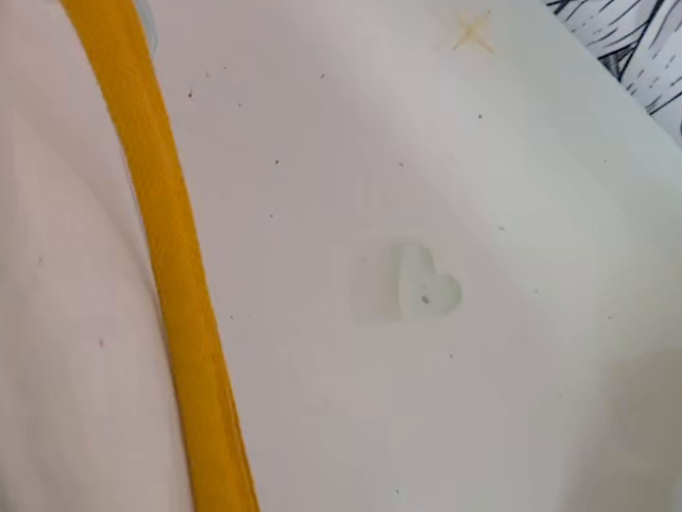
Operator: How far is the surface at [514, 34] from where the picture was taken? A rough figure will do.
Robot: 0.41 m
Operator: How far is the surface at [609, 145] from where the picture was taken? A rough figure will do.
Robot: 0.43 m
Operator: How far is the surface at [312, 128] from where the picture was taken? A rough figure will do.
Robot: 0.35 m
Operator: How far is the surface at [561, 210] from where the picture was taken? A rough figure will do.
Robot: 0.40 m
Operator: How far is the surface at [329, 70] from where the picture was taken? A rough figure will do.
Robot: 0.36 m
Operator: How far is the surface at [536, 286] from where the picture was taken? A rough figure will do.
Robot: 0.39 m
